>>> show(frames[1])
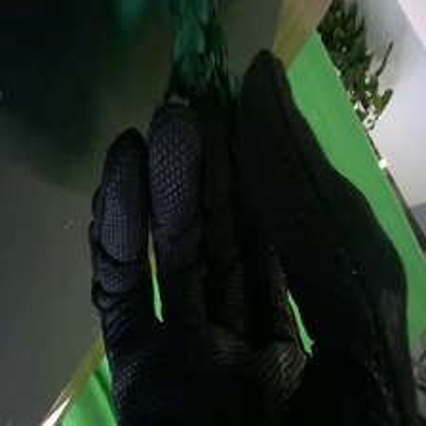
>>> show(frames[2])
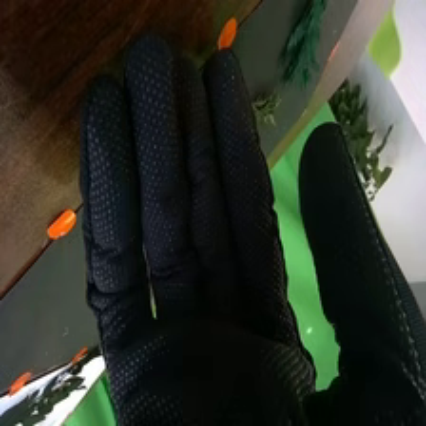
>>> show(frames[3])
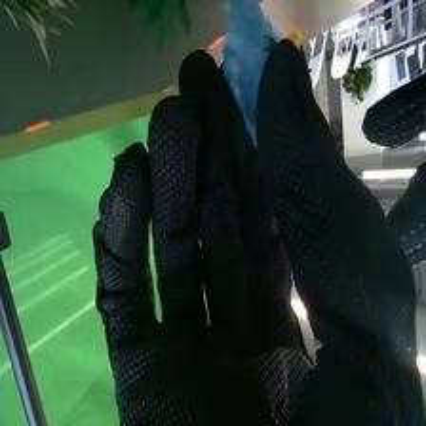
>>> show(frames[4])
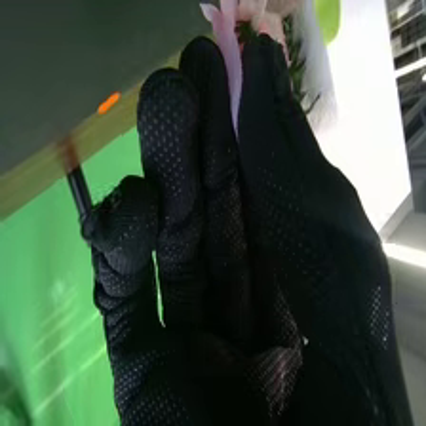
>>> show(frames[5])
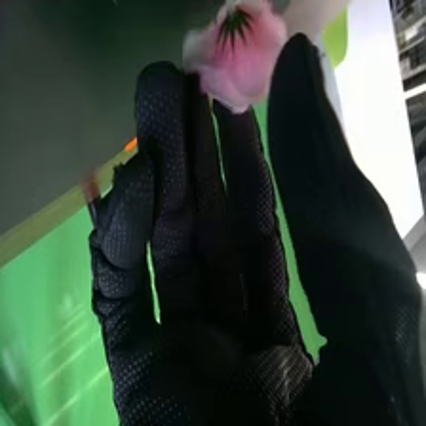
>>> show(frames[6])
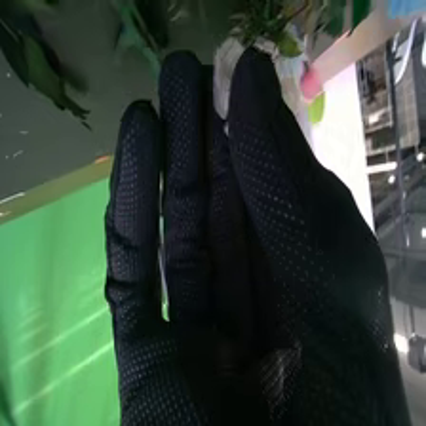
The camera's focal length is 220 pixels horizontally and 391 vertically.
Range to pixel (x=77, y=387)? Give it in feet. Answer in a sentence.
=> It's roughly 3.6 feet from the lens.
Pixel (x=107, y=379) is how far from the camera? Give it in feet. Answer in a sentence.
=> It's 3.8 feet away.
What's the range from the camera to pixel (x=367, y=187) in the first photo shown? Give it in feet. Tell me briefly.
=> 4.0 feet or so.
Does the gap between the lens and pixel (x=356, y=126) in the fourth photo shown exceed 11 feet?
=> No.
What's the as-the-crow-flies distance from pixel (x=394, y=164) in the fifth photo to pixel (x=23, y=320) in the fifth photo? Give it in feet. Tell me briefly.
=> approx 10.5 feet
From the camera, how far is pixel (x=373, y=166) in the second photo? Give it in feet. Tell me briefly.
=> 9.1 feet from the camera.
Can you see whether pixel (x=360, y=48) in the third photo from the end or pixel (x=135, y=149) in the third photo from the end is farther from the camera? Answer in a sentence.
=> Pixel (x=360, y=48) in the third photo from the end lies farther out.
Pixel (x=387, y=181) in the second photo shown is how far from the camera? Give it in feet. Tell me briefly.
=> Somewhere near 9.1 feet.
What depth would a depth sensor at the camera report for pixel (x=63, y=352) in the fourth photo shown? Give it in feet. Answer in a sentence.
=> That's 3.5 feet.
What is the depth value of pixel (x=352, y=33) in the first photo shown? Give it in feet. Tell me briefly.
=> Approximately 8.4 feet.
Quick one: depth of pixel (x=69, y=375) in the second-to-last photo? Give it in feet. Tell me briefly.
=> 3.5 feet from the camera.
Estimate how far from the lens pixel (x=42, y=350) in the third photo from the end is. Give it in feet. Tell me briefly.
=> Looks like 3.4 feet.
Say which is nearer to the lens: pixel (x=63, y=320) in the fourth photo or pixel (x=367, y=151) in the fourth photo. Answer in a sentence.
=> Pixel (x=63, y=320) in the fourth photo is closer to the camera.
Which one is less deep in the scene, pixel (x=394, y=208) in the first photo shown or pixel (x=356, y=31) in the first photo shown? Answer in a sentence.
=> Pixel (x=394, y=208) in the first photo shown is in front.
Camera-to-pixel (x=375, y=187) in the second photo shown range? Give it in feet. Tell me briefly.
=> About 9.2 feet from the camera.
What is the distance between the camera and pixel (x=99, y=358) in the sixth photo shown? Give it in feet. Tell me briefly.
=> 3.7 feet, roughly.
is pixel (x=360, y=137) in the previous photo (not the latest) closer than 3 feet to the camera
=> No.
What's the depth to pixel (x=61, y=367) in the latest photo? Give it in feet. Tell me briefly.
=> Close to 3.5 feet.
